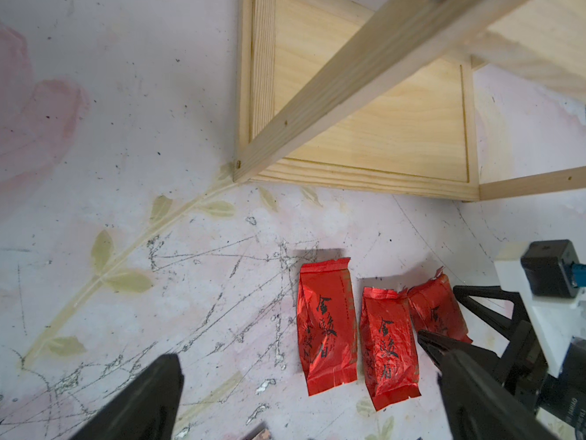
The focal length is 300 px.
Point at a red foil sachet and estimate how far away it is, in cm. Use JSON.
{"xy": [435, 307], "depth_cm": 31.1}
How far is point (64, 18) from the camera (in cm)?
20.7
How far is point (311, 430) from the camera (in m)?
0.261
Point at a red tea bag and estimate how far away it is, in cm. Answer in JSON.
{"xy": [326, 302], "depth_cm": 25.8}
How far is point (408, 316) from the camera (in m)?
0.291
